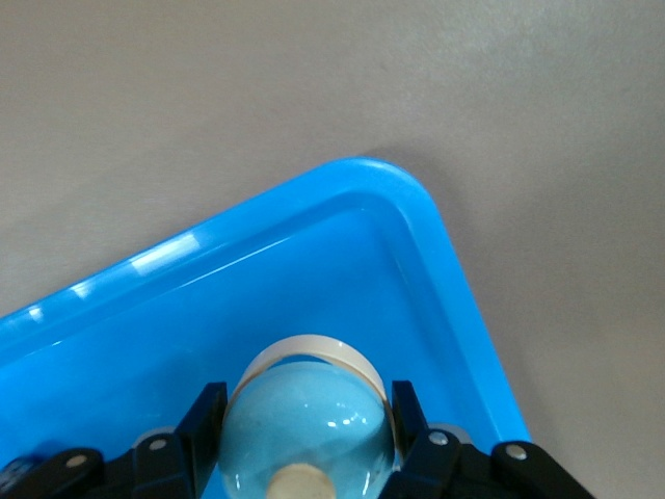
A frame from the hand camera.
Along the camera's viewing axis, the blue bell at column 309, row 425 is 4.5 in out.
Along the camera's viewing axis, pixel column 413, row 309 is 8.1 in out.
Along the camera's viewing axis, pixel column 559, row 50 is 7.1 in out.
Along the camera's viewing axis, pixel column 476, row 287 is 8.1 in out.
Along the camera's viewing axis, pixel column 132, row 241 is 8.3 in out.
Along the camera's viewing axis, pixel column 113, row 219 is 8.2 in out.
